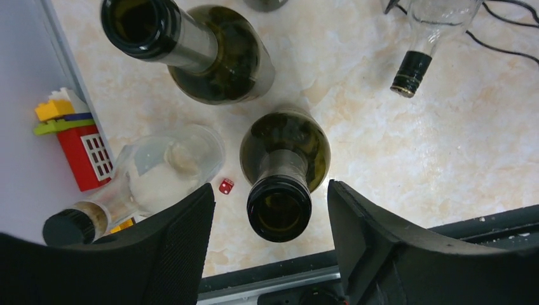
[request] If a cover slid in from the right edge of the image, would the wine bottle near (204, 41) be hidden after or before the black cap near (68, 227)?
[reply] before
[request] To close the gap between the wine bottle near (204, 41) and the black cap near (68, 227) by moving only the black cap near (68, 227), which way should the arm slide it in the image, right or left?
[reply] right
